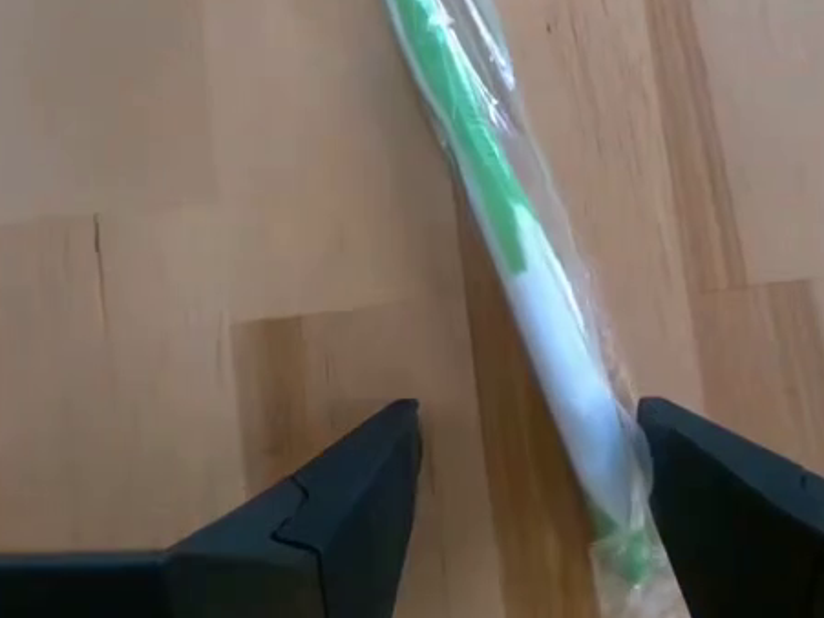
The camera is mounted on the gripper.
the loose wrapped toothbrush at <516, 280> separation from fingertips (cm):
3.1
